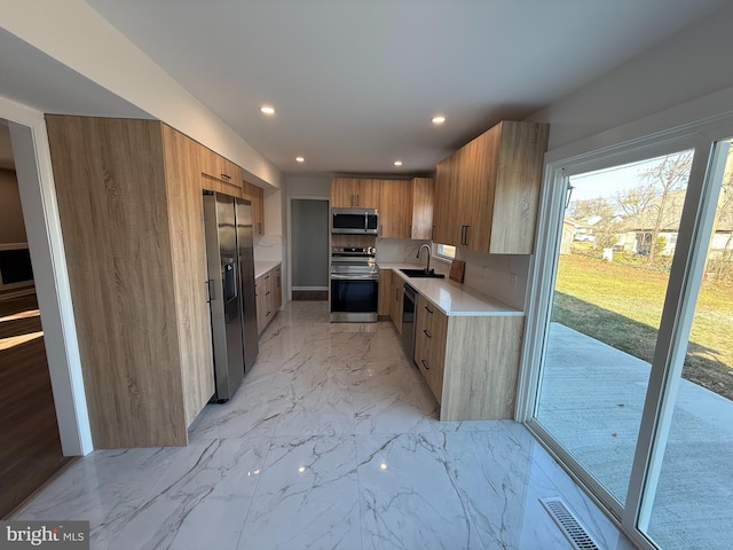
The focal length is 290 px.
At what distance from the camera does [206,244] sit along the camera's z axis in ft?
7.23

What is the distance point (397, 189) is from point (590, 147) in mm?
3168

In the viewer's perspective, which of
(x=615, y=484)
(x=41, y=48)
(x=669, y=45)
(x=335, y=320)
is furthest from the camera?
(x=335, y=320)

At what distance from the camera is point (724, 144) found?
1172 millimetres

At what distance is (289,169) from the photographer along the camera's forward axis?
4.75 meters

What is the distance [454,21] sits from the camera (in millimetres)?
1237

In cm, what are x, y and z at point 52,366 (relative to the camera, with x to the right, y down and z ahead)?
(-195, 57, 179)

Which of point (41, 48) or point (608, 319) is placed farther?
point (608, 319)

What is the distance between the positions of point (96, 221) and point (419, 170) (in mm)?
3920

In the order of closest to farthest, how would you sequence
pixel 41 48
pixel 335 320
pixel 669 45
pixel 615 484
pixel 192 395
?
pixel 41 48, pixel 669 45, pixel 615 484, pixel 192 395, pixel 335 320

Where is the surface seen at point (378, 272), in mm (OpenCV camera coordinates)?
(193, -46, 4629)

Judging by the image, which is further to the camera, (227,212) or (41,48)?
(227,212)

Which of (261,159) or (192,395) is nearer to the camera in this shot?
(192,395)

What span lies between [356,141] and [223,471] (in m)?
3.01

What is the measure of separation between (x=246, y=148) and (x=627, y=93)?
3.22 meters

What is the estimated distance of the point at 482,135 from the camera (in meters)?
2.29

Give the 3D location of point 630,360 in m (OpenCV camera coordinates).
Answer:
(1.45, 0.47, 1.59)

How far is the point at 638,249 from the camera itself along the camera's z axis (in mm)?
1533

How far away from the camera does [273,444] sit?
6.72ft

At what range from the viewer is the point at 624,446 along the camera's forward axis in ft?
5.48

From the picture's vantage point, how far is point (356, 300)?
4660mm

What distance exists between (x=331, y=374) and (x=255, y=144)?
2.69 m

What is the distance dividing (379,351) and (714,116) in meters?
3.21
